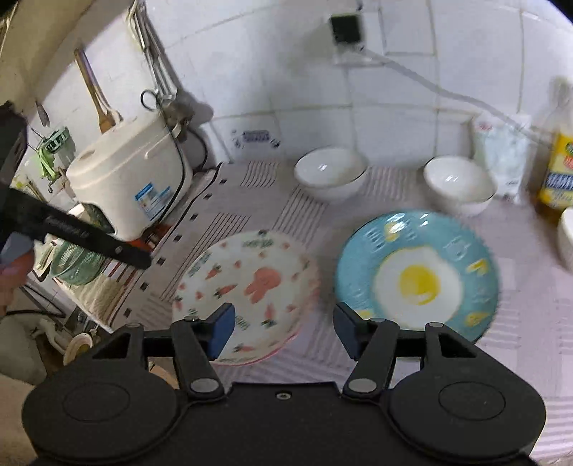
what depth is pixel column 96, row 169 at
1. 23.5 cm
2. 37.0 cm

2

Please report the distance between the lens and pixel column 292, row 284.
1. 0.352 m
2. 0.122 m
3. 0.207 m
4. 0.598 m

1

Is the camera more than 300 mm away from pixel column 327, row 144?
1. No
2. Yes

2

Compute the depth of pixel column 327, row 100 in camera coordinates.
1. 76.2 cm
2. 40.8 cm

2

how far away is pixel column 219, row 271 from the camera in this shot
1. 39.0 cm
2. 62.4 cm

1

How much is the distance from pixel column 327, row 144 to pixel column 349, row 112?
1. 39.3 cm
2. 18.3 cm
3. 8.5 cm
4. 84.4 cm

3

